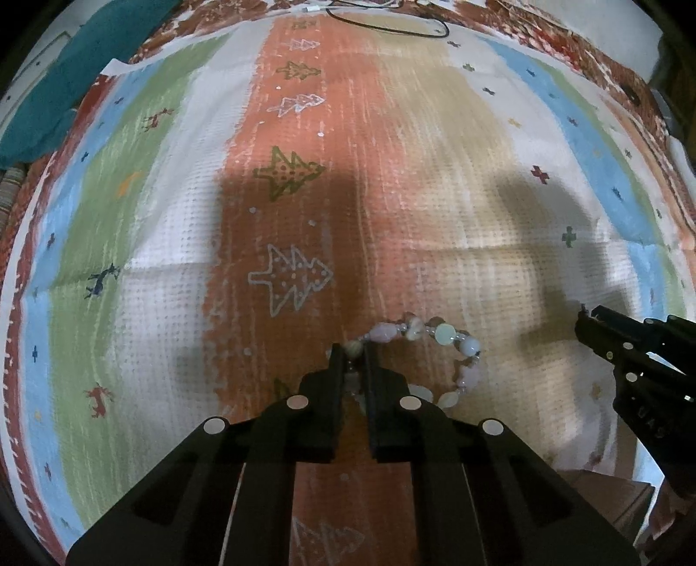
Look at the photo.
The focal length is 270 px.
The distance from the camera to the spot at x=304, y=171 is 5.8 in.
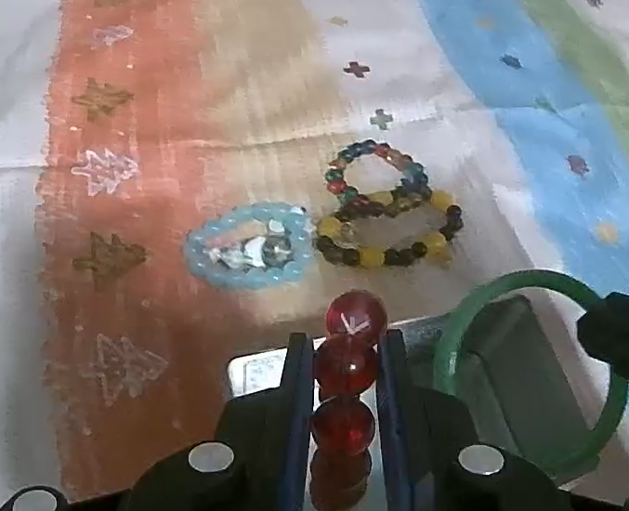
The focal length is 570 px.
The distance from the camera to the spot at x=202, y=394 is 10.8 in.
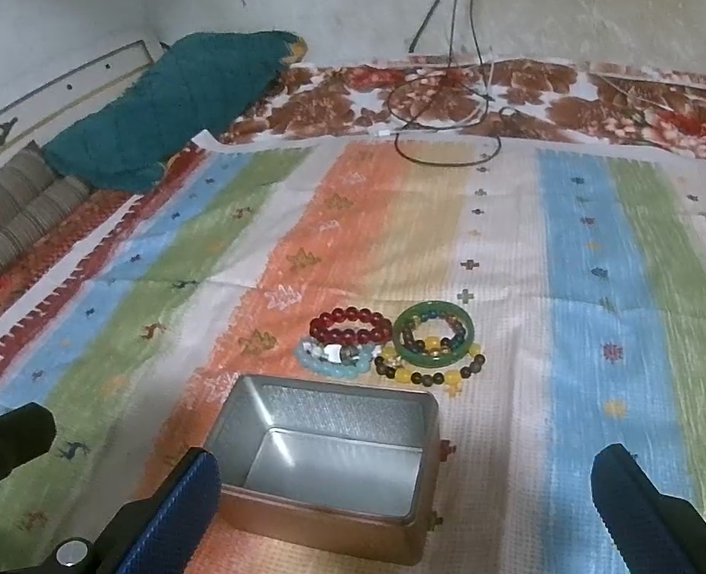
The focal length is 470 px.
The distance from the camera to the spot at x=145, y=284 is 22.2 in.
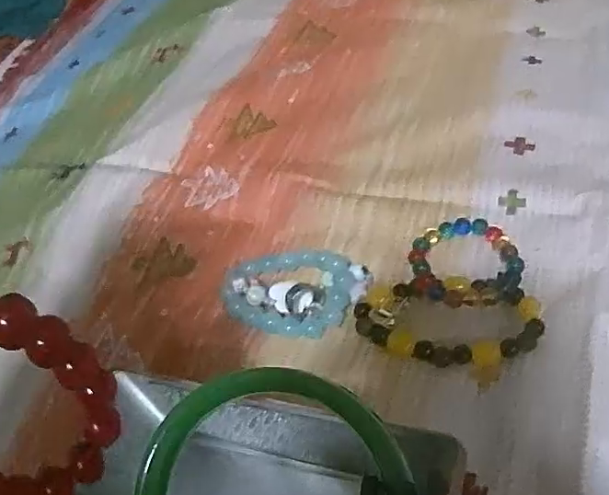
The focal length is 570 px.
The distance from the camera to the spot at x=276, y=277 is 12.4 in.
